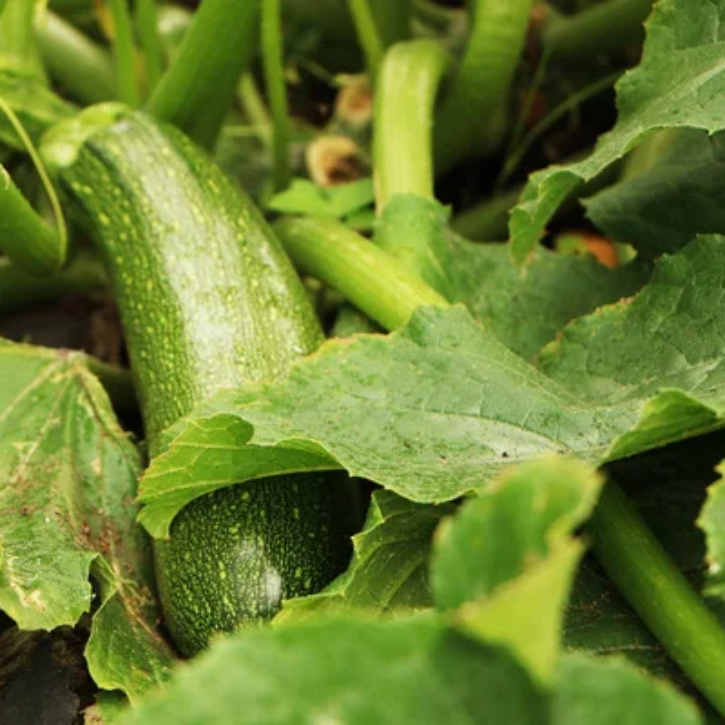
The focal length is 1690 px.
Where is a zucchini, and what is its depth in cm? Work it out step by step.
Position in the image: (205, 348)
Edge pixels: (129, 109), (270, 615)
Span in pixels = √((270 - 129)² + (615 - 109)²) = 525 px
True span ≈ 20.0 cm
Distance from the camera = focal length × true span / span in pixels = 1690 × 20.0 / 525 = 64.4 cm
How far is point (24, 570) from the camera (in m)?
0.562
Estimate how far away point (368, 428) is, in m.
0.561
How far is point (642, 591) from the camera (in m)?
0.546
